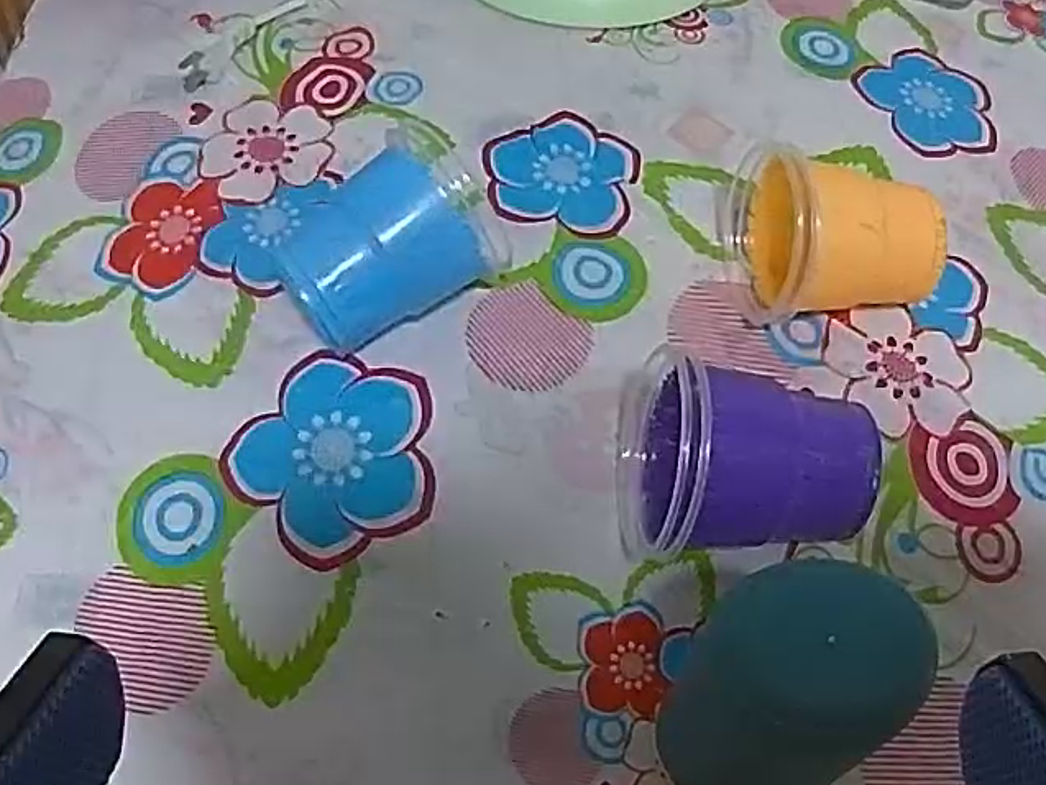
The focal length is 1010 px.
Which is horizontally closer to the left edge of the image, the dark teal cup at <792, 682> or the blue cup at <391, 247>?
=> the blue cup
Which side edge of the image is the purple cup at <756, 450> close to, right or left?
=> right
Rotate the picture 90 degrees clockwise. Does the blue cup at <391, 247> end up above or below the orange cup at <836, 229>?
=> above
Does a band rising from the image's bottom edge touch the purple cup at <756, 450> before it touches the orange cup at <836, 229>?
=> yes
